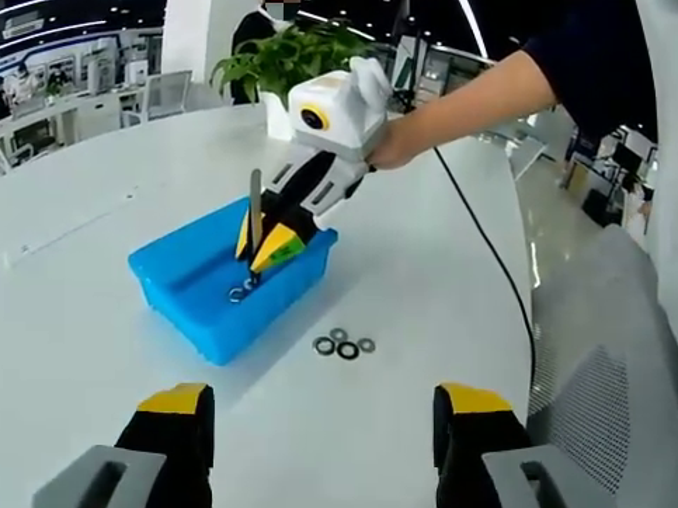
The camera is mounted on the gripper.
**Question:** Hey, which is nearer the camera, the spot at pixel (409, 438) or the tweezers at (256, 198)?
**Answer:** spot at pixel (409, 438)

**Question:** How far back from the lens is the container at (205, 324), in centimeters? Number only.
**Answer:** 17.4

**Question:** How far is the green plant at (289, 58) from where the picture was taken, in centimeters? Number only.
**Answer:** 55.1

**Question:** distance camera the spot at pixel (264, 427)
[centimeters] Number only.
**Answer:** 17.4

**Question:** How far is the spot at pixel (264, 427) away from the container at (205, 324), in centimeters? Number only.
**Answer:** 8.1

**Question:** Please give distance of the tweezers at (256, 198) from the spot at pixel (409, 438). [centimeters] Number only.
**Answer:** 22.3

